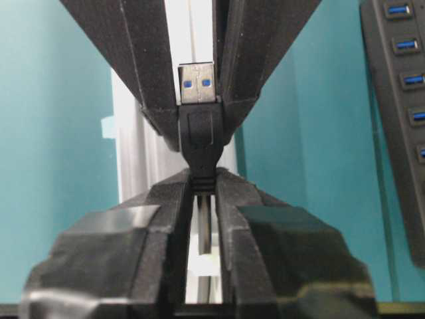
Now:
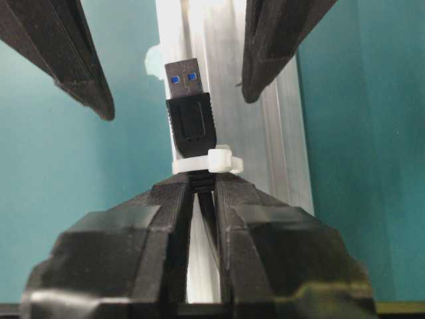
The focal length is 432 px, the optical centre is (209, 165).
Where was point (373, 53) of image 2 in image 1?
out of view
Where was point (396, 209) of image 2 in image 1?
[309, 108]
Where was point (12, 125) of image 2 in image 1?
out of view
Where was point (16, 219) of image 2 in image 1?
out of view
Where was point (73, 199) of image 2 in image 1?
[25, 82]
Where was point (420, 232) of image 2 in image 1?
[330, 129]
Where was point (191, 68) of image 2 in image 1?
moved
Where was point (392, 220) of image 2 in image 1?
[306, 118]
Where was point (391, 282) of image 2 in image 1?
[303, 170]
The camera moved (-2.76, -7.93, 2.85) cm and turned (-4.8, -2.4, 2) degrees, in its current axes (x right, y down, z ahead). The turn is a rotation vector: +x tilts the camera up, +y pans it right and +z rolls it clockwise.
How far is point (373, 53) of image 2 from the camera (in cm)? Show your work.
In image 1: out of view, so can't triangulate
Depth by eye ≈ 22.4 cm
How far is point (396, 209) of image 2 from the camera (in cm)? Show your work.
In image 1: (309, 108)
Lens distortion: small
With the camera's turn undone = (309, 108) rotated by (4.8, 2.4, -2) degrees = (327, 66)
Shift in y = 66 − 209 = -143 px
Pixels from centre = 66 − 165 = -99 px
Depth = (focal length × move down − pixels from centre × move ahead) ÷ shift = (432 × (-7.93) − (-99) × 2.85) ÷ (-143) = (-3425.76 − (-282.15)) ÷ (-143) = -3143.61 ÷ (-143) = 22.0 cm
